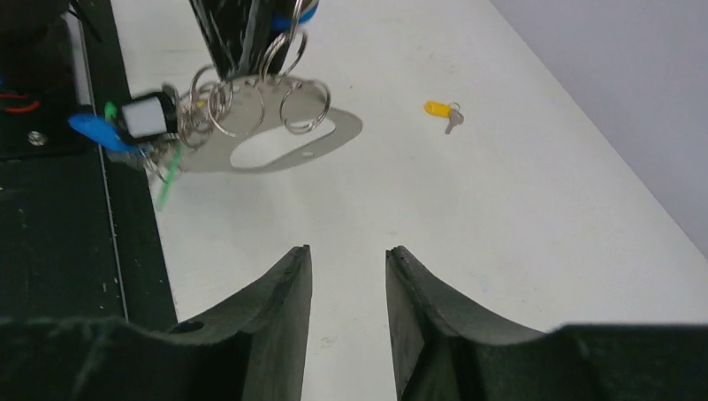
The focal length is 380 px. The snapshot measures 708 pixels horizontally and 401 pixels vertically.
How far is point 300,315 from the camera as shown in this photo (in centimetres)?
11.1

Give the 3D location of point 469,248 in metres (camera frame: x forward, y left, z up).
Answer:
(0.442, -0.134, -0.056)

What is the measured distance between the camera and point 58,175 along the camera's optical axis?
0.356m

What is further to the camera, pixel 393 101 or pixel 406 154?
pixel 393 101

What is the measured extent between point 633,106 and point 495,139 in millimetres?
250

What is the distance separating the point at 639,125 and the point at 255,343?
73.3 cm

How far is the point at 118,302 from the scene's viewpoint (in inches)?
12.35

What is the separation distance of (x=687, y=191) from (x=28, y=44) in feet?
2.740

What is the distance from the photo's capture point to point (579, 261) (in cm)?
47.8

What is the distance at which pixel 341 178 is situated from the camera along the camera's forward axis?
0.444 m

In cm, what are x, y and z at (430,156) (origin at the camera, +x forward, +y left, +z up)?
(50.6, -10.1, 5.8)

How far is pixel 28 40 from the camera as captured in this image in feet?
1.138

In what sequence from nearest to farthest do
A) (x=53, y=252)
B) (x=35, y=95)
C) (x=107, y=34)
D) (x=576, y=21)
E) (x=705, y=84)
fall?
(x=53, y=252), (x=35, y=95), (x=107, y=34), (x=705, y=84), (x=576, y=21)

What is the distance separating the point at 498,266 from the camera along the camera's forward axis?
439 millimetres

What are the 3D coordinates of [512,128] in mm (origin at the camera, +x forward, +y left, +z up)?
(588, -243, 111)

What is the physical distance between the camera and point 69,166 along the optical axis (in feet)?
1.194

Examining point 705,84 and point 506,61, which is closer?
point 705,84

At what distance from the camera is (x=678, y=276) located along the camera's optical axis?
51.5cm

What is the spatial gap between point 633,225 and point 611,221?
0.128ft

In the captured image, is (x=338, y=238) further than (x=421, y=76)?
No

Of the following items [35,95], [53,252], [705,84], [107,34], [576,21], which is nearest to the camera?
[53,252]

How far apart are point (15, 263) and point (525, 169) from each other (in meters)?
0.582

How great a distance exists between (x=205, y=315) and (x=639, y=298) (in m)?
0.562
